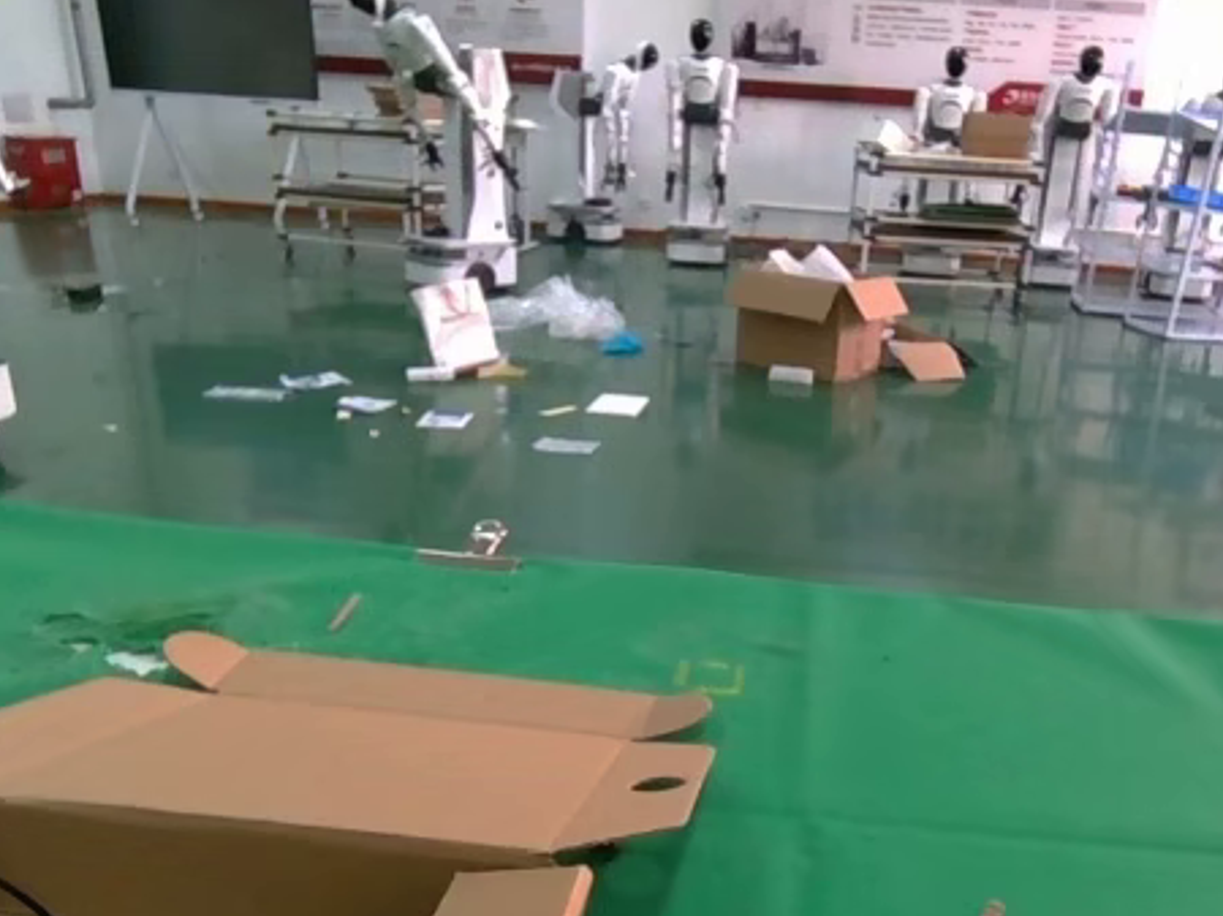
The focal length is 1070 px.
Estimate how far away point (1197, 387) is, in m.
4.297
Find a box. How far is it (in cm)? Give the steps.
Pixel: (819, 324)
Opposite edges: (740, 321), (881, 332)
Apparent size = √((881 − 740)² + (332 − 321)²) = 141 px
Actual size ≈ 55.7 cm
Depth = focal length × actual size / apparent size = 1070 × 55.7 / 141 = 422.7 cm
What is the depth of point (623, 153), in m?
5.745
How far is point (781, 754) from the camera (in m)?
0.562
